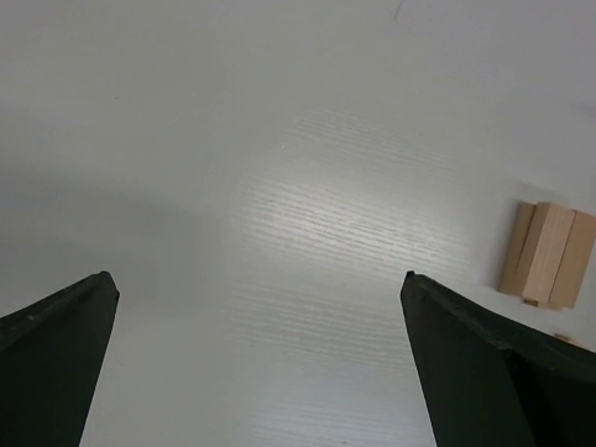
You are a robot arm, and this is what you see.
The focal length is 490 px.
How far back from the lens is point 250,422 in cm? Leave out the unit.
35.3

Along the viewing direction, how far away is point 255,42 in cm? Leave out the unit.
33.6

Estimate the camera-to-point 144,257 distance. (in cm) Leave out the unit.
32.7

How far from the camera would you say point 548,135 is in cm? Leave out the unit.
40.0

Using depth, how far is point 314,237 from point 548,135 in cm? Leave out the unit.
21.3

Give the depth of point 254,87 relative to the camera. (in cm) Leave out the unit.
33.8

